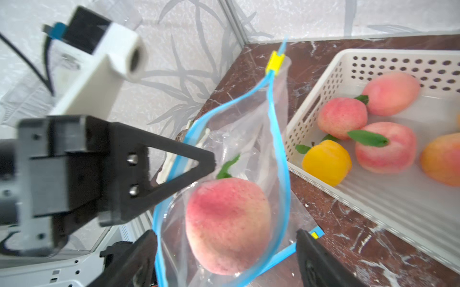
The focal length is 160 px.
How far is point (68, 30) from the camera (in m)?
0.112
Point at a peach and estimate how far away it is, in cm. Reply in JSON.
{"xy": [228, 223], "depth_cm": 12.0}
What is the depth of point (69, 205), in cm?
8.4
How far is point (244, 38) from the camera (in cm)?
69.1
